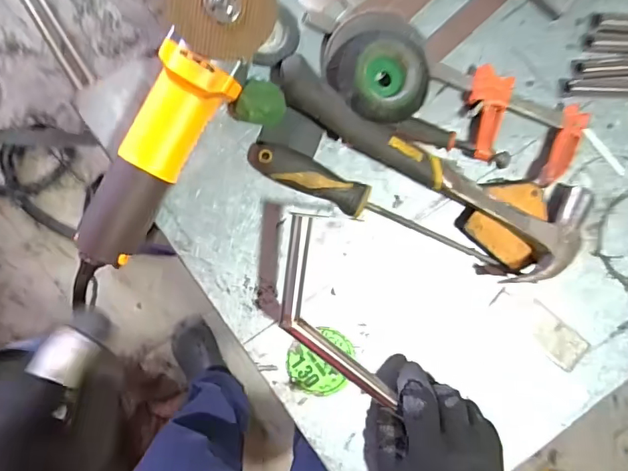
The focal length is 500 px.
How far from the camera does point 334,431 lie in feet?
1.659

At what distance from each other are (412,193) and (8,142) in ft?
3.817

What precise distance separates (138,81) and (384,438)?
41.3cm

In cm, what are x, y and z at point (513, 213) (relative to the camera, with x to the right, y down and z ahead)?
(19.6, -2.3, 50.1)

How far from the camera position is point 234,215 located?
48.7cm

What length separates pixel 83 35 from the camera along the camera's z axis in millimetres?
1298

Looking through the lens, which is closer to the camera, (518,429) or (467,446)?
(467,446)

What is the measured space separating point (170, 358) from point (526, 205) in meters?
1.108

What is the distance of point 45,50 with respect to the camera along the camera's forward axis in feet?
4.222

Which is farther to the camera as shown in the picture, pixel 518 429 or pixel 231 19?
pixel 518 429

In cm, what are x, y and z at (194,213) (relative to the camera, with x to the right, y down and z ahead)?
(-11.6, -2.1, 48.2)

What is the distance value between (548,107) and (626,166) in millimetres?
105

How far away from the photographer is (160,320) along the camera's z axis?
1.355m

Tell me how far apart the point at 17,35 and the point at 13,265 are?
0.600 meters

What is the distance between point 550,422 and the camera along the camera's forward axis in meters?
0.529

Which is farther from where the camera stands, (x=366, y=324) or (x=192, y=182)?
(x=366, y=324)

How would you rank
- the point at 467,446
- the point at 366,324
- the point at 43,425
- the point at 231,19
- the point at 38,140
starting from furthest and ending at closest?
1. the point at 38,140
2. the point at 366,324
3. the point at 467,446
4. the point at 231,19
5. the point at 43,425

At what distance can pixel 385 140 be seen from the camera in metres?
0.464

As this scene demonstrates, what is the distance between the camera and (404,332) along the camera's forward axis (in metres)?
0.599

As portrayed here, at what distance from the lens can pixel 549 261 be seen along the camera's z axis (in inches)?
19.04

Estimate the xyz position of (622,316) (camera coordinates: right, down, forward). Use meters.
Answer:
(0.324, 0.084, 0.539)

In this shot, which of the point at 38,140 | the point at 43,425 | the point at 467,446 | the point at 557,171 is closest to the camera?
the point at 43,425

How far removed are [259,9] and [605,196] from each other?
1.298 feet
